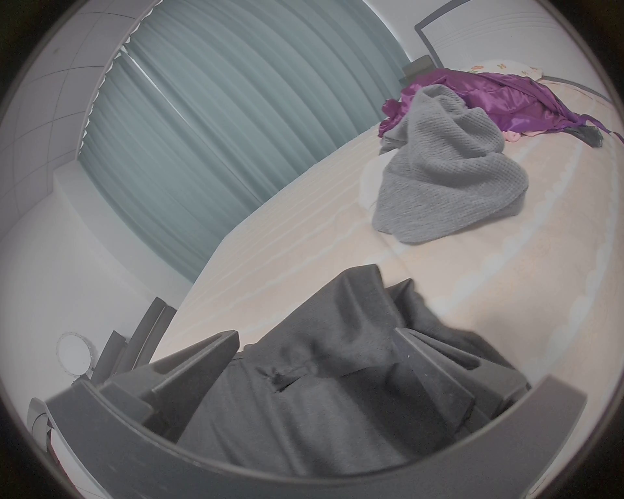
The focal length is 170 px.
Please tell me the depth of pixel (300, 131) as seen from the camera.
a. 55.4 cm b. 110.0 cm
b. 110.0 cm

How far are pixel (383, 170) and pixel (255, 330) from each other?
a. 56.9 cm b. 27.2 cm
b. 27.2 cm

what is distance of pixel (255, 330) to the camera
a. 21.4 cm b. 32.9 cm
a. 21.4 cm

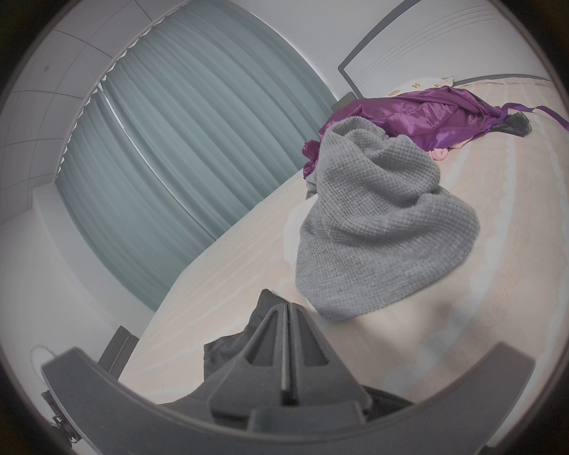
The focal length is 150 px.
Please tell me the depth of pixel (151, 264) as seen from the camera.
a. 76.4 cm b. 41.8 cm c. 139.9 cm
c. 139.9 cm

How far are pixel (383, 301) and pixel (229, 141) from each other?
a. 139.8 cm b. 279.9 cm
a. 139.8 cm

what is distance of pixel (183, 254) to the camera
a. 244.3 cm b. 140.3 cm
b. 140.3 cm

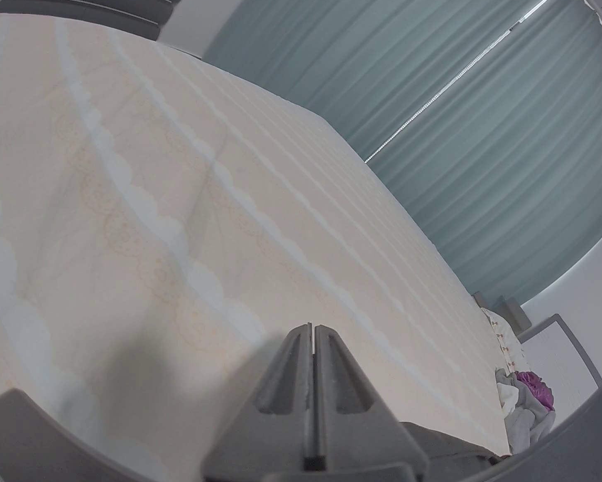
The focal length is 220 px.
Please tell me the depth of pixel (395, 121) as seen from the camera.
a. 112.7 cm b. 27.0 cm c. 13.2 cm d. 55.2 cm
a. 112.7 cm

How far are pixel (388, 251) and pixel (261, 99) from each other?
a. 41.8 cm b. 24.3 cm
a. 41.8 cm

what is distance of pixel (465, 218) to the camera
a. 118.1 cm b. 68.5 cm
a. 118.1 cm

